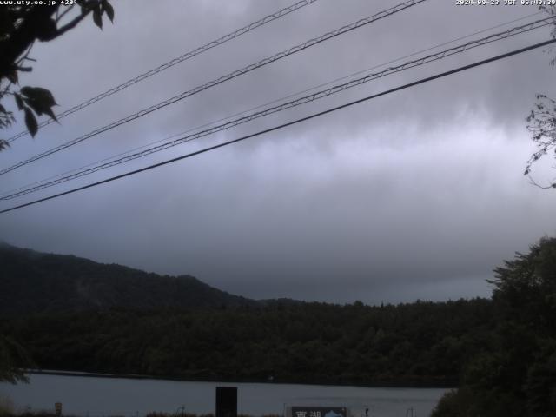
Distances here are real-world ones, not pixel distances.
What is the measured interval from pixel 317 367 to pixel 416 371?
406 inches

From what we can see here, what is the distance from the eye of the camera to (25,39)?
3760 millimetres

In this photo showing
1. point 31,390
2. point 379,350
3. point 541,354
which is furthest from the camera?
point 379,350

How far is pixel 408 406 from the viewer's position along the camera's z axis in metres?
40.7

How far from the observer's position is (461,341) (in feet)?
170

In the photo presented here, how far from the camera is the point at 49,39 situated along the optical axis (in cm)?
387

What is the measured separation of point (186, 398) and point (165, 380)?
1345 centimetres

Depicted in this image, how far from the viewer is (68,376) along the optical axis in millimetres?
54188

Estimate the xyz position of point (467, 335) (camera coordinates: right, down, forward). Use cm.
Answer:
(1372, 920, 5059)

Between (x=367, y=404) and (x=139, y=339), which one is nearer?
(x=367, y=404)

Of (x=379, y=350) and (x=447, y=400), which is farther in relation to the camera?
(x=379, y=350)

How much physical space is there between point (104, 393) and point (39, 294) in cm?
2711

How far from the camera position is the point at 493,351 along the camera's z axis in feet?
90.7

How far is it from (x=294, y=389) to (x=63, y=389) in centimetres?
1677

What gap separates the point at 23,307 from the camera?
212ft

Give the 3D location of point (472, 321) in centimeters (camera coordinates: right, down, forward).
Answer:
(1532, 888, 5525)

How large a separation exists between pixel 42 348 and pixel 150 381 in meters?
9.29

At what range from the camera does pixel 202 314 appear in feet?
248

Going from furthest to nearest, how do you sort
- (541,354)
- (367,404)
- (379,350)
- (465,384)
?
(379,350) > (367,404) > (465,384) > (541,354)

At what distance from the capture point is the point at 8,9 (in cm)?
422

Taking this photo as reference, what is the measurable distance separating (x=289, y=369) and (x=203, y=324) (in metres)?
11.2

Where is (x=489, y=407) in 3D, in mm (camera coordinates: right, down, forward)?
(7819, 7370, 25875)

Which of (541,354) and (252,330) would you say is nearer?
(541,354)
